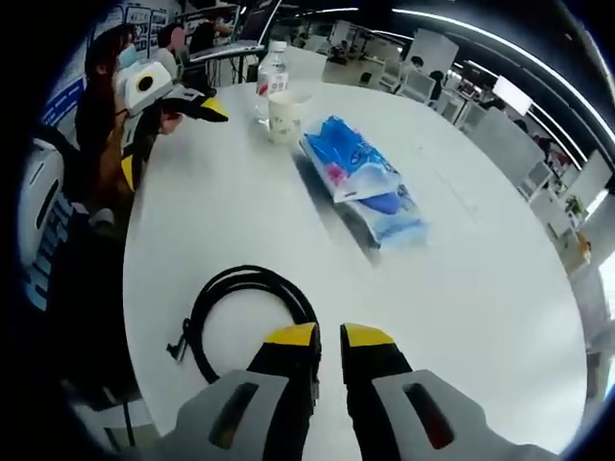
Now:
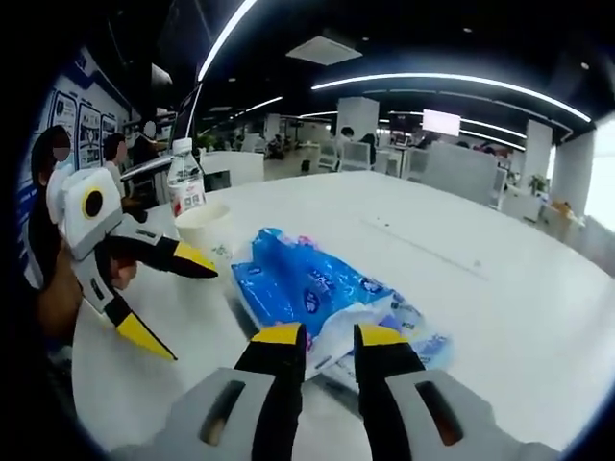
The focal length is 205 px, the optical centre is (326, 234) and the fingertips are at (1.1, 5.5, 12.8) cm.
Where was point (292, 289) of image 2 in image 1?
[344, 153]
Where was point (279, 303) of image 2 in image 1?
[334, 158]
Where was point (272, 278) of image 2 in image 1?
[332, 145]
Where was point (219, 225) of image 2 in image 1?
[304, 106]
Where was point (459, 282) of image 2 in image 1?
[454, 208]
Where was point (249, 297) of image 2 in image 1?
[316, 152]
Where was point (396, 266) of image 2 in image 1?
[414, 174]
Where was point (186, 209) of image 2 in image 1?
[274, 91]
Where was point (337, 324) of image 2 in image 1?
[366, 171]
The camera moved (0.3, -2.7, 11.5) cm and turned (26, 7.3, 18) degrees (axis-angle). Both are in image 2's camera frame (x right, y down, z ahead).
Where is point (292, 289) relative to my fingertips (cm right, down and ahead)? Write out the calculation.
Same point in image 1: (344, 153)
Lens distortion: too large to triangulate
Depth ~ 15.1 cm
Right of the camera ~ -2.6 cm
Down from the camera ~ 4.2 cm
From the fingertips = (right, down, depth) - fingertips = (-2.6, 4.2, 15.1) - (1.1, 5.5, 12.8) = (-3.7, -1.3, 2.3) cm
Would the fingertips close on that exact spot? no
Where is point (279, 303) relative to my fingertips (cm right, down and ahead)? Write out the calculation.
Same point in image 1: (334, 158)
Lens distortion: too large to triangulate
Depth ~ 14.5 cm
Right of the camera ~ -3.6 cm
Down from the camera ~ 5.2 cm
From the fingertips = (right, down, depth) - fingertips = (-3.6, 5.2, 14.5) - (1.1, 5.5, 12.8) = (-4.7, -0.3, 1.7) cm
Would the fingertips close on that exact spot? no
